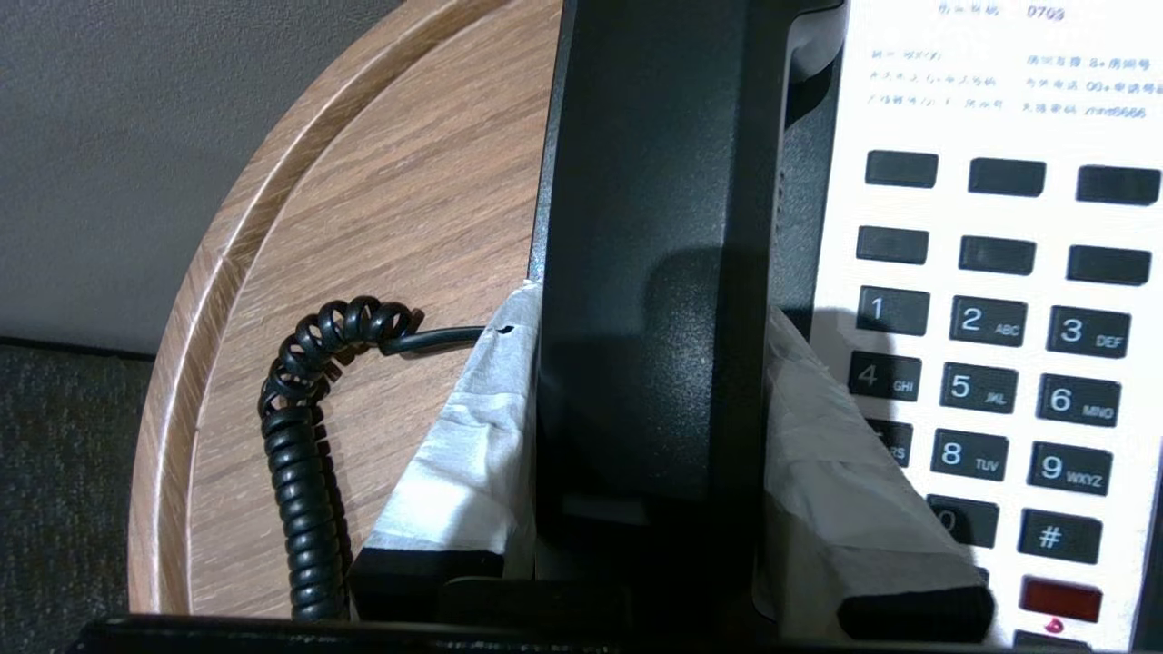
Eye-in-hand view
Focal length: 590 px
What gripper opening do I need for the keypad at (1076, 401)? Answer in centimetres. 1.0 cm
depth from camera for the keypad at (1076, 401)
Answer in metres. 0.132 m
